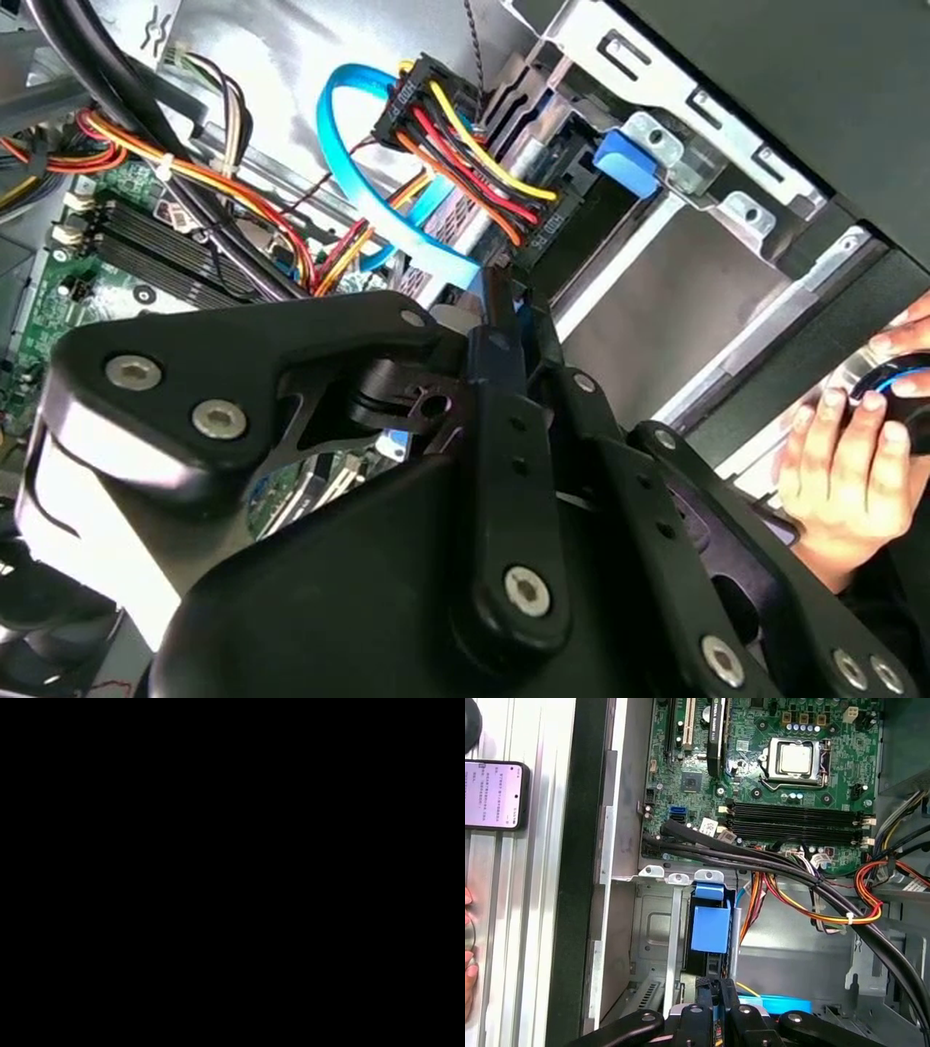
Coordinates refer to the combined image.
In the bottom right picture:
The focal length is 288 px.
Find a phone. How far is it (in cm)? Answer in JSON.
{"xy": [495, 795], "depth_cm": 32.7}
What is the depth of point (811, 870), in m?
0.261
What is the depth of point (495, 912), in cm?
33.9
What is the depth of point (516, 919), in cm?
33.7
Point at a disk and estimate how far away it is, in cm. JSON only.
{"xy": [711, 923], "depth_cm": 16.9}
